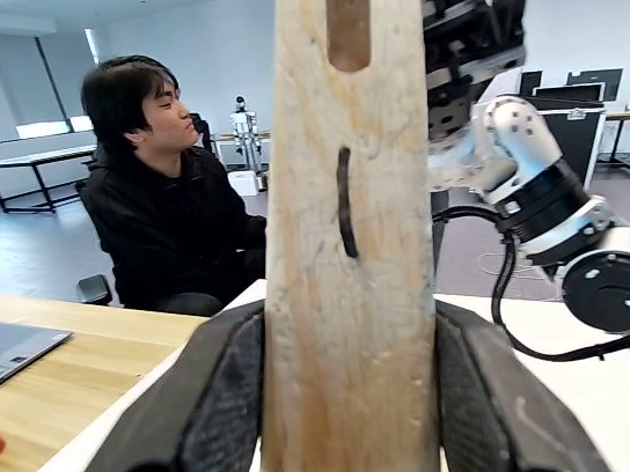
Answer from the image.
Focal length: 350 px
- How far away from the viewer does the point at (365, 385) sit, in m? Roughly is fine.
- 0.07 meters
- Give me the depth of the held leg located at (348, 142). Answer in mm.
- 85 millimeters
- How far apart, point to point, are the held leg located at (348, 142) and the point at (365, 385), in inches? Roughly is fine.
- 2 inches
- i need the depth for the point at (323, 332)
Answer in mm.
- 78 millimeters
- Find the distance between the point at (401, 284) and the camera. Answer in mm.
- 78 millimeters
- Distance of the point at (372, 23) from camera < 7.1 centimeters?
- nope
